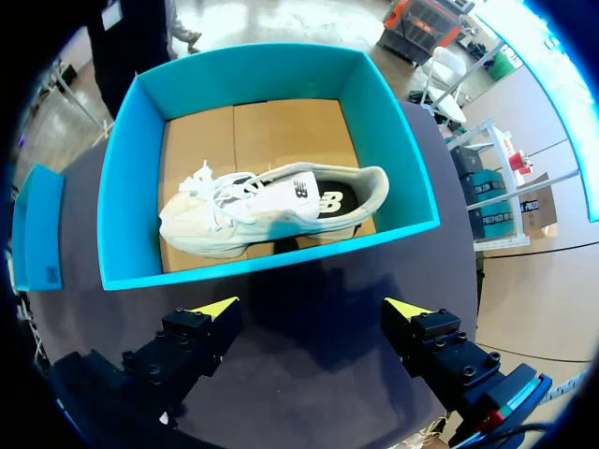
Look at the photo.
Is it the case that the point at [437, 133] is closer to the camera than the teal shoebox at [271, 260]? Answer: no
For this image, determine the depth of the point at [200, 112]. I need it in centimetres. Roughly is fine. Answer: 28
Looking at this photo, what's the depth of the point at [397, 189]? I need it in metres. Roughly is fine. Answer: 0.25
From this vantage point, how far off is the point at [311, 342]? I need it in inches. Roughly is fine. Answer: 11
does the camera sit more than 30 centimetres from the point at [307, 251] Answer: no
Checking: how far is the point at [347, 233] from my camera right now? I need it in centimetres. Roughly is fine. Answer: 25
